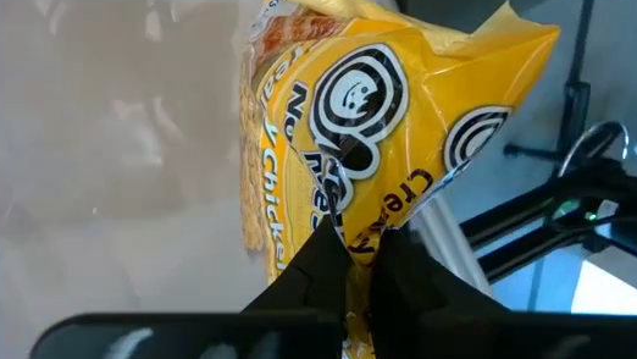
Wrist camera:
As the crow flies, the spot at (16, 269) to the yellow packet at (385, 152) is 219 millimeters.
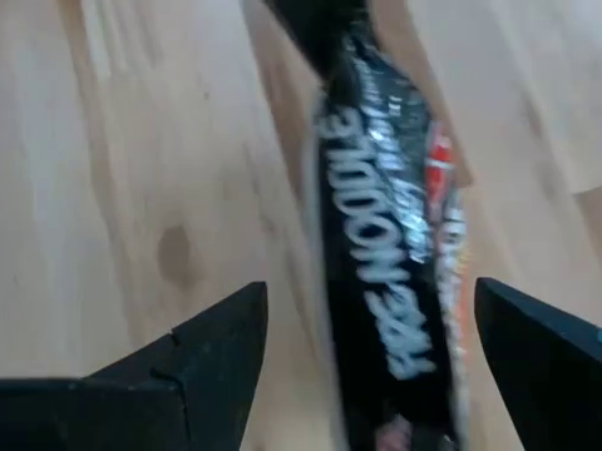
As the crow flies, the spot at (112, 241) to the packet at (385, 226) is 171 millimeters.
